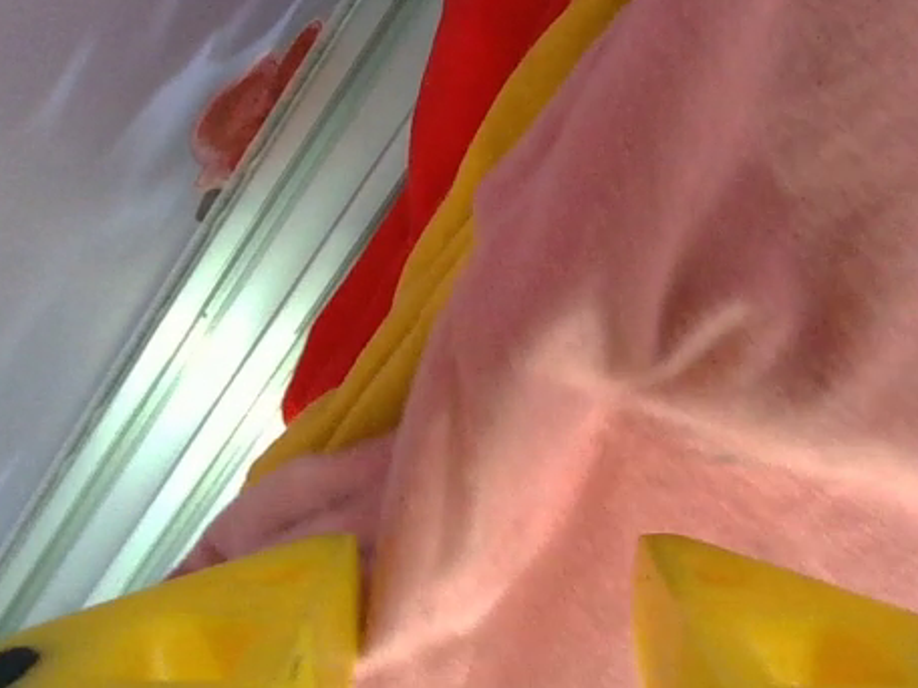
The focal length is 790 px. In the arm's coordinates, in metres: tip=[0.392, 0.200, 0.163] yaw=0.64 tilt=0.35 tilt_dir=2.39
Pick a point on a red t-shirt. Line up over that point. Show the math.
Red t-shirt: pixel (486, 59)
Where the gripper would land: (496, 508)
Gap right in the picture ≈ -0.009 m
Gap up in the picture ≈ 0.064 m
Picture right, in the arm's axes = (cos(yaw), sin(yaw)) = (cos(0.64), sin(0.64)) = (0.802, 0.597)
Picture up, in the arm's axes = (-sin(yaw), cos(yaw)) = (-0.597, 0.802)
Move = gap right * picture right + gap up * picture up = -0.009 * (0.802, 0.597) + 0.064 * (-0.597, 0.802) = (-0.045, 0.046) m
Target = tip + move = (0.392, 0.200) + (-0.045, 0.046) = (0.347, 0.246) m
Length of the move = sqrt((-0.045)^2 + 0.046^2) = 0.064 m
Lined up to begin with (within 0.02 m)? 0.064 >= 0.02, so no
